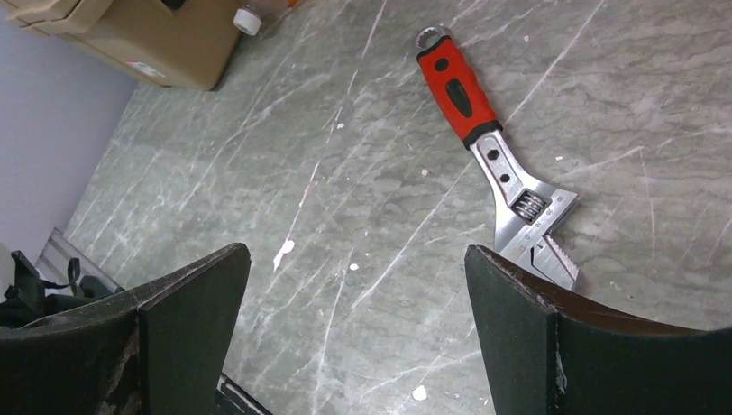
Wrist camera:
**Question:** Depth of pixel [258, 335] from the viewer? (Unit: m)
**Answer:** 0.35 meters

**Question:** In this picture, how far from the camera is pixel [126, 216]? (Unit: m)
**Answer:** 0.56 meters

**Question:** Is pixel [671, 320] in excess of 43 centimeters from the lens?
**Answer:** Nope

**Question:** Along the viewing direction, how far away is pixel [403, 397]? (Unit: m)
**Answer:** 0.26 meters

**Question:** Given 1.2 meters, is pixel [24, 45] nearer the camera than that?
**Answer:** Yep

